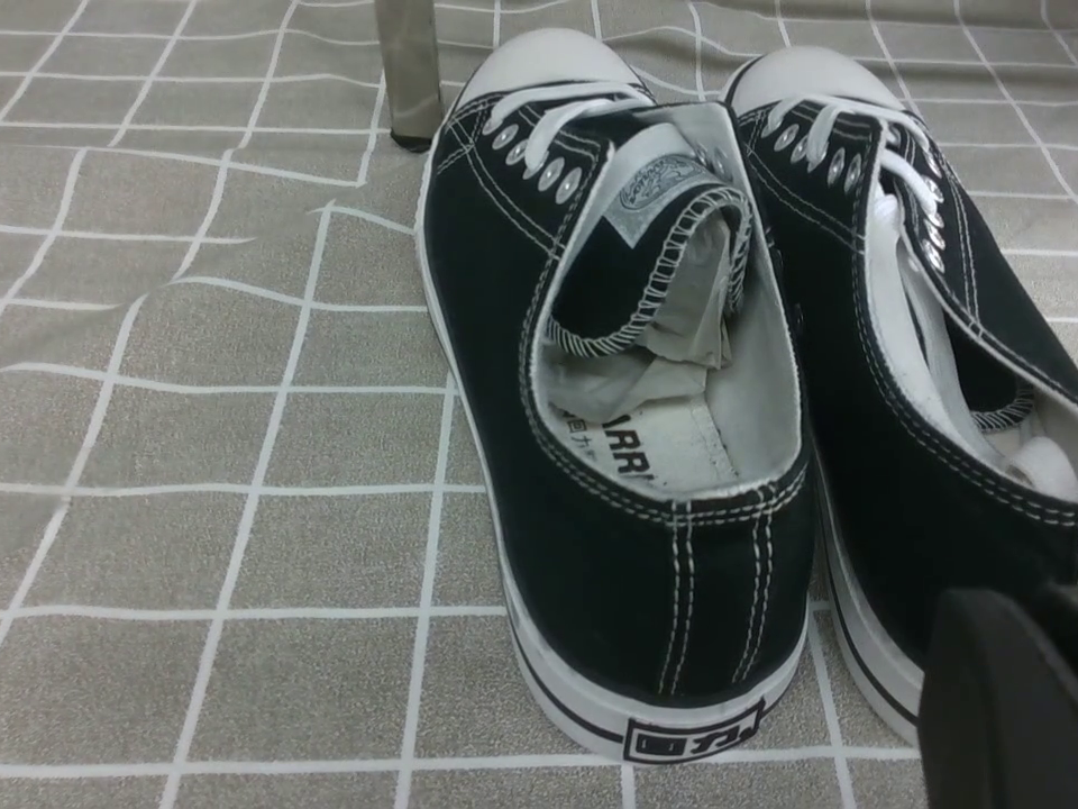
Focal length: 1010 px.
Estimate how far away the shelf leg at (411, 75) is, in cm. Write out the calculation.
True span ≈ 2.0 cm
Opposite edges: (385, 78), (439, 72)
Span in pixels = √((439 − 385)² + (78 − 72)²) = 54 px
Depth = focal length × true span ÷ span in pixels = 1010 × 2.0 ÷ 54 = 37.4 cm
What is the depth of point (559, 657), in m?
0.215
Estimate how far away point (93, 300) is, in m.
0.326
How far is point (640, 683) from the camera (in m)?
0.203
